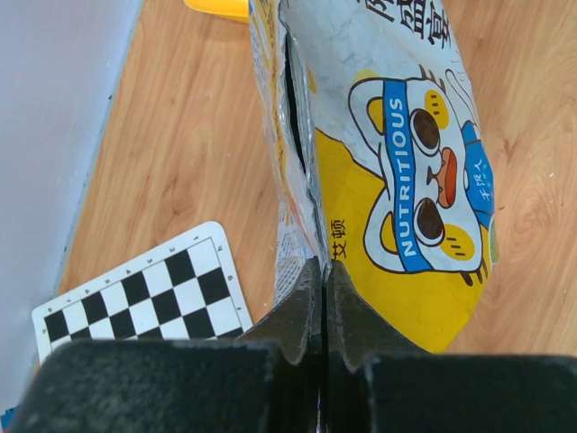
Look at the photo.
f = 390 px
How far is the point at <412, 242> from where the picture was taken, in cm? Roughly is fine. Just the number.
18

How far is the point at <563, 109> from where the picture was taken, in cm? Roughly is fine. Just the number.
33

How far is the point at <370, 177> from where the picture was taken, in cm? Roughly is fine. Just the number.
17

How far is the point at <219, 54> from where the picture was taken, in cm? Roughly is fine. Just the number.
49

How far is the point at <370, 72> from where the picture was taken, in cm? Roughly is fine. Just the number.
18

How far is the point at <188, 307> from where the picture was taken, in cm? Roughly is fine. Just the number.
49

